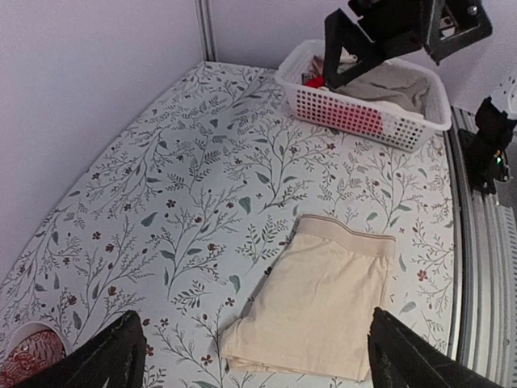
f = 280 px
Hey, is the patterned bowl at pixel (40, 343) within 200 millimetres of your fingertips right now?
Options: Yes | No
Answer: No
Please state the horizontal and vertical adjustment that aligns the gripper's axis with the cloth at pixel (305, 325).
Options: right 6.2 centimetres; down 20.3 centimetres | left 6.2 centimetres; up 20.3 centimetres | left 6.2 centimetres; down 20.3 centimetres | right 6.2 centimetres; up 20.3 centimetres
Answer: right 6.2 centimetres; down 20.3 centimetres
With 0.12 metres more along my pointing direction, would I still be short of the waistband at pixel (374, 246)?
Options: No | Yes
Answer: Yes
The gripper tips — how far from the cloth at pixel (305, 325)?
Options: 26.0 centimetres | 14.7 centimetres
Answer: 26.0 centimetres
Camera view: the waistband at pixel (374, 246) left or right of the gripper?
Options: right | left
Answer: right
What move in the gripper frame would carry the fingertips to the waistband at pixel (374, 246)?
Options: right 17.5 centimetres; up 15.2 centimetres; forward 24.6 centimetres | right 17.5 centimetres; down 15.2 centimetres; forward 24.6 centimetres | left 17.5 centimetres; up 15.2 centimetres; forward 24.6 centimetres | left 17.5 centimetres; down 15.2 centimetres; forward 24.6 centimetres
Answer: right 17.5 centimetres; down 15.2 centimetres; forward 24.6 centimetres
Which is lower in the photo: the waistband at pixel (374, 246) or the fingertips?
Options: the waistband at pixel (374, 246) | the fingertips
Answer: the fingertips
